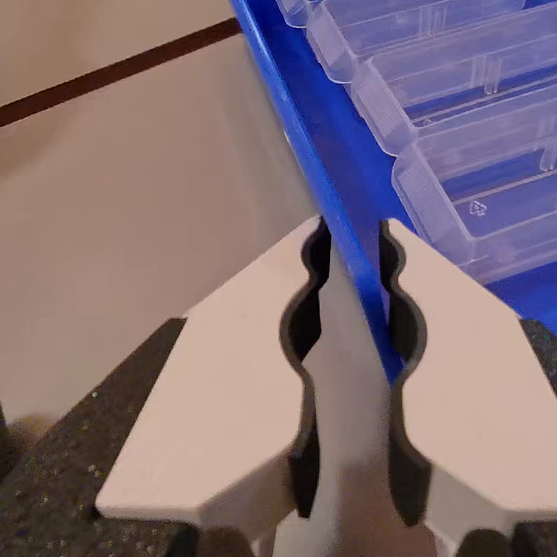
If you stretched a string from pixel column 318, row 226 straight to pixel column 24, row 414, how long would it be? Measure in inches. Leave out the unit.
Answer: 6.1
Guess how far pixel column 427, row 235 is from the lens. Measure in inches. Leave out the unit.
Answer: 7.8
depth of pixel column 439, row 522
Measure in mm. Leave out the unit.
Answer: 69
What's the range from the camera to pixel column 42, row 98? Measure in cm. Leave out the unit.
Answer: 33.3
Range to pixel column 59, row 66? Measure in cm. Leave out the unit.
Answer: 35.0
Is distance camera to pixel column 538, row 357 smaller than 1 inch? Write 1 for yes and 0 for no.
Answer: 0
